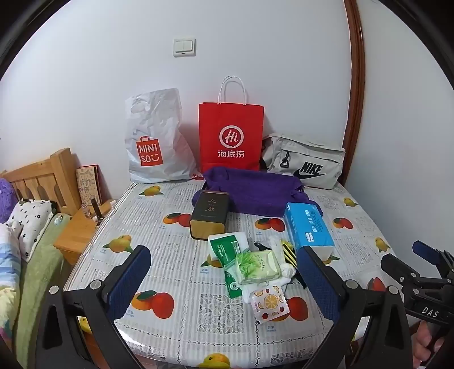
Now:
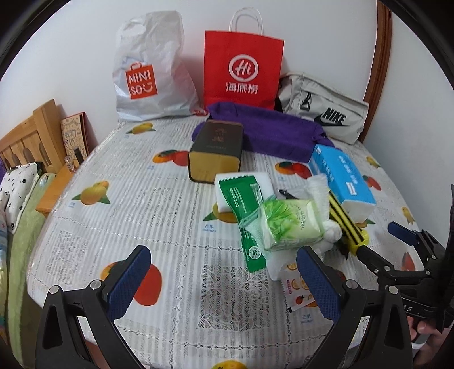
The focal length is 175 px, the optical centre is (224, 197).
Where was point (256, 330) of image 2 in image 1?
[234, 334]
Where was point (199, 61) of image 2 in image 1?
[195, 128]
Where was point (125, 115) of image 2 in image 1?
[137, 177]
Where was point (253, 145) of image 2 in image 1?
[238, 207]
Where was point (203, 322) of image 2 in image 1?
[200, 328]
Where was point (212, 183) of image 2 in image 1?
[206, 240]
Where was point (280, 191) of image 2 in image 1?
[255, 243]
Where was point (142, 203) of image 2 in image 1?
[158, 254]
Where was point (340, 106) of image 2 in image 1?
[316, 158]
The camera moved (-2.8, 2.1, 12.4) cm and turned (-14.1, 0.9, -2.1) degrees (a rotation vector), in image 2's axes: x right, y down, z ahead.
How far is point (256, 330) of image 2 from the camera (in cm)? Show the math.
Same point in image 1: (234, 334)
Lens distortion: too large to triangulate
Depth ≈ 14.5 cm
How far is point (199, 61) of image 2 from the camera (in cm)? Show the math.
Same point in image 1: (195, 128)
Lens distortion: too large to triangulate
Depth ≈ 46.2 cm
